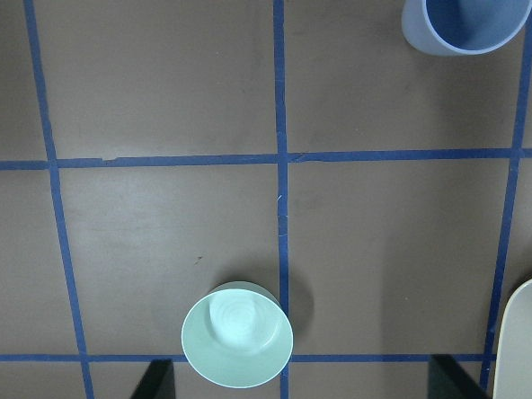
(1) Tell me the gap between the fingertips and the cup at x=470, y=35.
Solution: 344 millimeters
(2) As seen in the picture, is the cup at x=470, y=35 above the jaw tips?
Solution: yes
